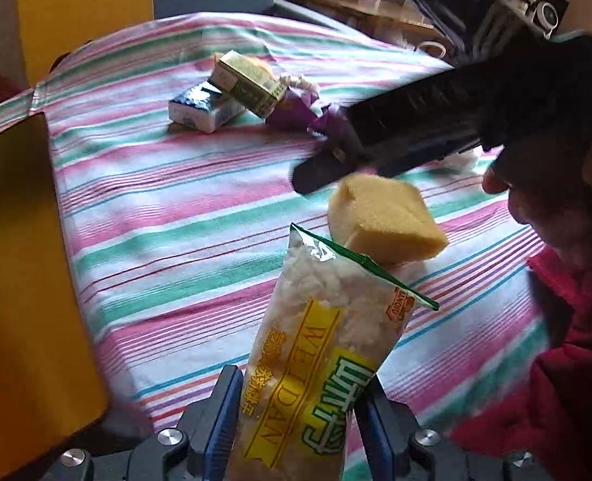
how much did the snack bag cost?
can't tell from the photo
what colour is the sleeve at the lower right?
dark red
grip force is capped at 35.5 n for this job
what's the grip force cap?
35.5 n
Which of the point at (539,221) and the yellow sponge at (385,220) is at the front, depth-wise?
Comparing how far the point at (539,221) and the yellow sponge at (385,220) are from the camera, the nearer is the point at (539,221).
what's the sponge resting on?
the striped cloth
